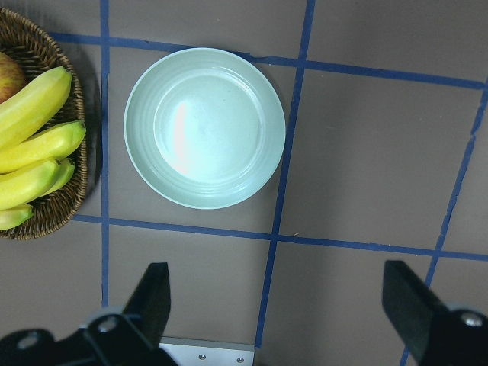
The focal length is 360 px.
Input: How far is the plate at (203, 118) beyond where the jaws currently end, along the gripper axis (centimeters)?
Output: 30.5
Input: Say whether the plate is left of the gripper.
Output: yep
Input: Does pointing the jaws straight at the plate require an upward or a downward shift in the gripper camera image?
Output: up
